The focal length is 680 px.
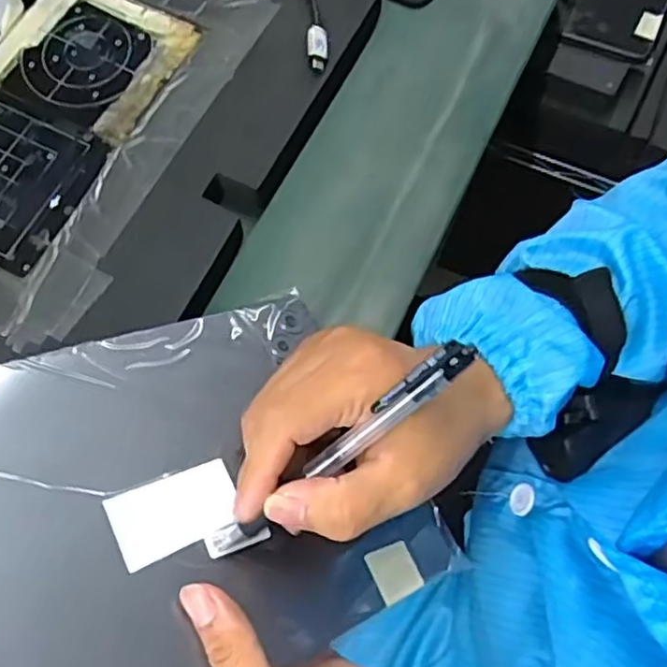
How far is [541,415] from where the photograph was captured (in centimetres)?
32.2

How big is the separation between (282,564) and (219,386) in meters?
0.089

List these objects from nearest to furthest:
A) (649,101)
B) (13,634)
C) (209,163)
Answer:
1. (13,634)
2. (209,163)
3. (649,101)

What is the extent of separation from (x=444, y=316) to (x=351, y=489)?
124mm

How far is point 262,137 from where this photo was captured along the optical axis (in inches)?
17.03

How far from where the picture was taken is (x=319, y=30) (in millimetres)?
441

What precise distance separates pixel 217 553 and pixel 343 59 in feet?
1.076

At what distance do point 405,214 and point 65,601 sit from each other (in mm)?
294

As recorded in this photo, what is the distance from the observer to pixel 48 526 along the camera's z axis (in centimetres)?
26.7

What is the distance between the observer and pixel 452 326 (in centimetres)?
34.8

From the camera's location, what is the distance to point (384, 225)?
16.99 inches

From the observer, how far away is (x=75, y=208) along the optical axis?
410 millimetres

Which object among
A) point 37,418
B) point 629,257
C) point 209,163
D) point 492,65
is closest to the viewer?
point 37,418

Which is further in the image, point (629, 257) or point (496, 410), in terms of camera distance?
point (629, 257)

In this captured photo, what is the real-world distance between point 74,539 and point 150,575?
34 mm

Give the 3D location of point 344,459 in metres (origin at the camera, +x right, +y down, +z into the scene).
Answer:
(0.004, 0.051, 0.276)

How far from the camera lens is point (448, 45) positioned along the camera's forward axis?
48.9 centimetres

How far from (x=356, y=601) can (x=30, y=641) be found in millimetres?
138

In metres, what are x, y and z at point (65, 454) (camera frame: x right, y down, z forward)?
(-0.115, 0.051, 0.282)

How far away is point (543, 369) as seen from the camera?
0.321 metres

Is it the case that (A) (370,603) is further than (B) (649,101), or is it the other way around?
(B) (649,101)

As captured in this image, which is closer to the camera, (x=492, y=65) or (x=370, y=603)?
(x=370, y=603)

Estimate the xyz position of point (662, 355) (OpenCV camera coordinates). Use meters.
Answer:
(0.178, 0.012, 0.379)
